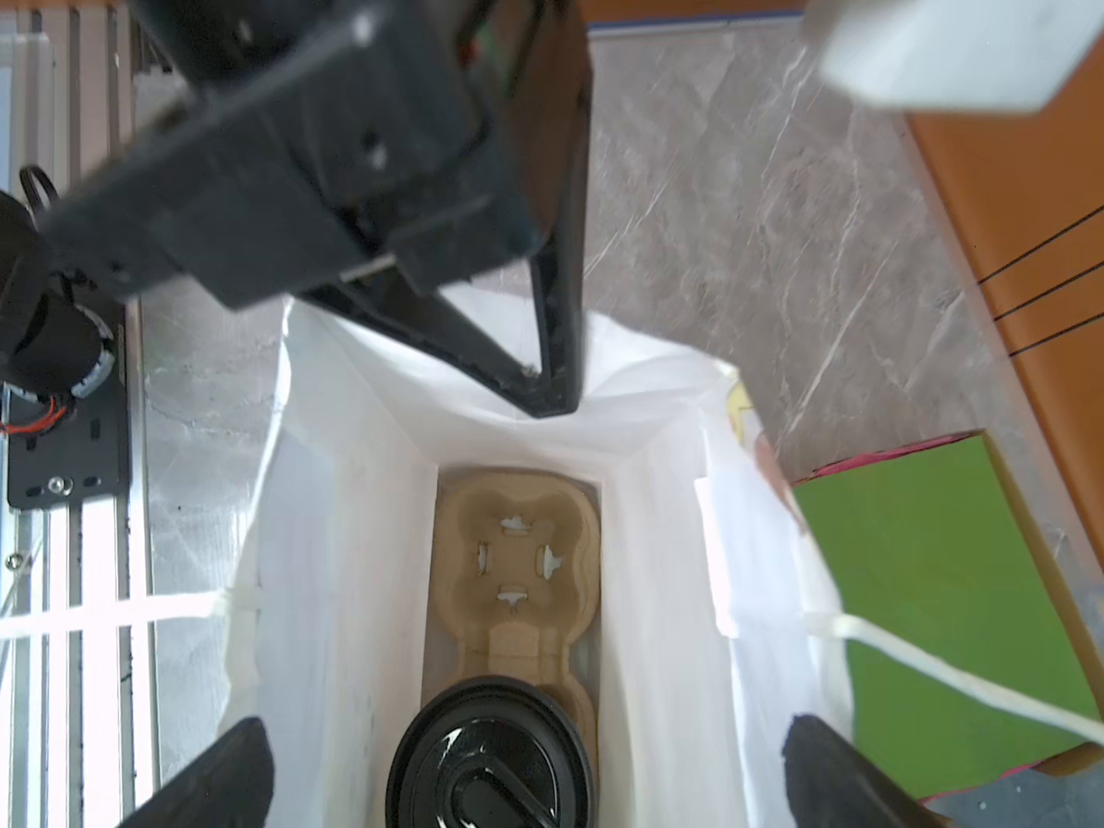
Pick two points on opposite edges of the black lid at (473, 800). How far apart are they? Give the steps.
Actual size ~ 8.9 cm
Edges: (386, 800), (593, 800)
Apparent size = 593 - 386 = 207 px
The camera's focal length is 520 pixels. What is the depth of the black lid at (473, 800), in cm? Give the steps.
Distance from the camera = focal length * actual size / apparent size = 520 * 8.9 / 207 = 22.4 cm
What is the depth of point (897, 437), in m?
0.45
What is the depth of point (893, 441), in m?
0.44
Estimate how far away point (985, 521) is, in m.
0.38
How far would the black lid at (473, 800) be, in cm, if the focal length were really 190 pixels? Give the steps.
Distance from the camera = focal length * actual size / apparent size = 190 * 8.9 / 207 = 8.2 cm
